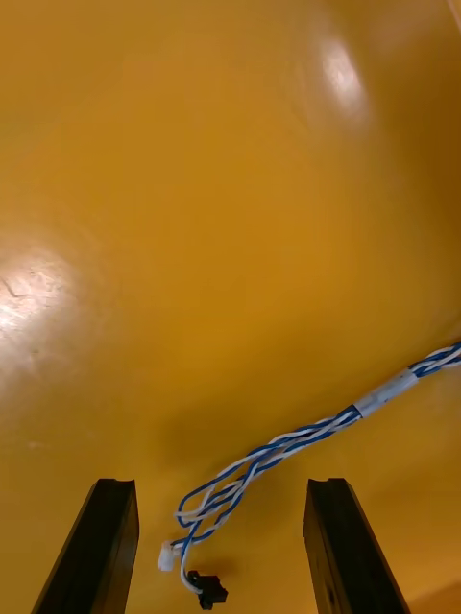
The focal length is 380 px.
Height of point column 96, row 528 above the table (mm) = 36
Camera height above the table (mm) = 108
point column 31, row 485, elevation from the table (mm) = 0
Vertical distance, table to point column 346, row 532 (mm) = 37
